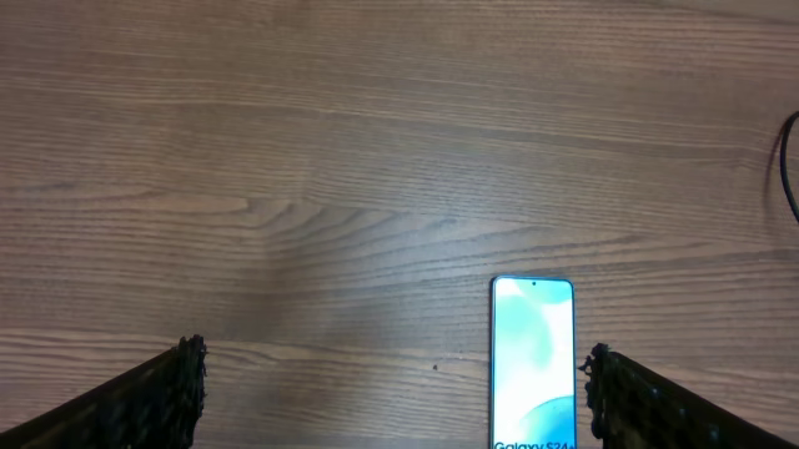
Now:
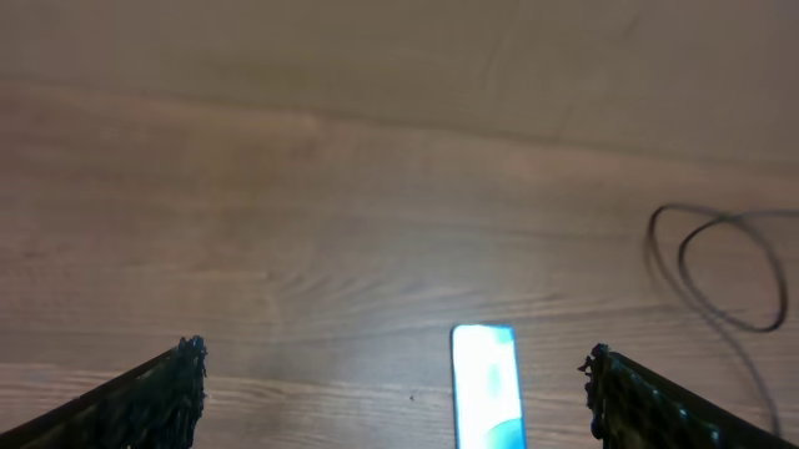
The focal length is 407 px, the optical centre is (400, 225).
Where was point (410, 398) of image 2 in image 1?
[433, 367]
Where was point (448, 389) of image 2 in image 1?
[483, 357]
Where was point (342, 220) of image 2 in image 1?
[346, 124]
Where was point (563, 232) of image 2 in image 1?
[654, 146]
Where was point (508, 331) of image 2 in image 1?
[567, 286]
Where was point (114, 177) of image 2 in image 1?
[16, 56]
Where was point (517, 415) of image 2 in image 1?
[568, 392]
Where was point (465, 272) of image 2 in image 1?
[513, 202]
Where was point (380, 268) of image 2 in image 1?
[398, 195]
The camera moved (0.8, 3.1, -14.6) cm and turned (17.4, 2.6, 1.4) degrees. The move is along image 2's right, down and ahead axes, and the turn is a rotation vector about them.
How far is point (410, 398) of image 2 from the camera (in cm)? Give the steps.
Match in image 1: (433, 367)
Lens distortion: small
Without the rotation = (433, 367) rotated by (-17.4, -2.6, -1.4) degrees = (424, 526)
Parallax in y = 526 - 398 = 128 px
Pixels from centre = 526 - 225 = 301 px
Depth = (focal length * move down - pixels from centre * move ahead) / parallax = (407 * 3.1 - 301 * (-14.6)) / 128 = (1261.7 - (-4394.6)) / 128 = 5656.3 / 128 = 44.2 cm
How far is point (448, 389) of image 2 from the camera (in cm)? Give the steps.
Match in image 1: (483, 357)
Lens distortion: small
Without the rotation = (483, 357) rotated by (-17.4, -2.6, -1.4) degrees = (481, 509)
Parallax in y = 509 - 389 = 120 px
Pixels from centre = 509 - 225 = 284 px
Depth = (focal length * move down - pixels from centre * move ahead) / parallax = (407 * 3.1 - 284 * (-14.6)) / 120 = (1261.7 - (-4146.4)) / 120 = 5408.1 / 120 = 45.1 cm
